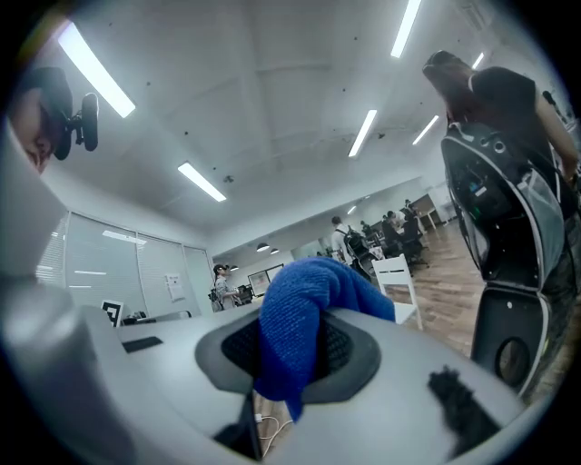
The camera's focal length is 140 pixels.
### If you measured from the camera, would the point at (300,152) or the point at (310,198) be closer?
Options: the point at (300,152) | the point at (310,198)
the point at (300,152)

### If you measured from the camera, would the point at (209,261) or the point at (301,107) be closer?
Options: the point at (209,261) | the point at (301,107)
the point at (301,107)

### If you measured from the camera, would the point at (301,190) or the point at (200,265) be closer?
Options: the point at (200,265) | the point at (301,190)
the point at (200,265)

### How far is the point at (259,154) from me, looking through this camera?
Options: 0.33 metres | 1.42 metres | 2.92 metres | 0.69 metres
2.92 metres

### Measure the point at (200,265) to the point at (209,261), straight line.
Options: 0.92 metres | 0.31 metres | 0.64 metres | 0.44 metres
0.44 metres

